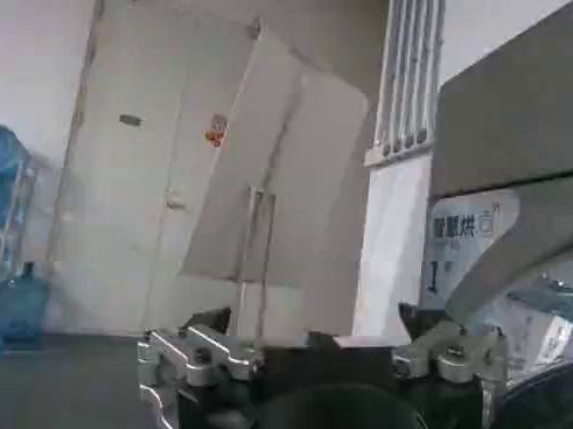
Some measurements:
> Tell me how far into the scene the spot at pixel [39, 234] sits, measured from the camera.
3.08 metres
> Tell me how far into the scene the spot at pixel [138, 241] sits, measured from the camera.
3.31 metres
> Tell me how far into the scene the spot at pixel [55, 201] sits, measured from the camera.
3.14 metres
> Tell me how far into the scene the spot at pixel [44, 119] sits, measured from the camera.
3.15 metres
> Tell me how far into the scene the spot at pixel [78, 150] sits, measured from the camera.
3.25 metres
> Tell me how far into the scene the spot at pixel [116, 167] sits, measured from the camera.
3.33 metres
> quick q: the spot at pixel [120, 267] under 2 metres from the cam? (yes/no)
no
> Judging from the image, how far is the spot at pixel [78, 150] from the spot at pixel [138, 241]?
0.91 metres
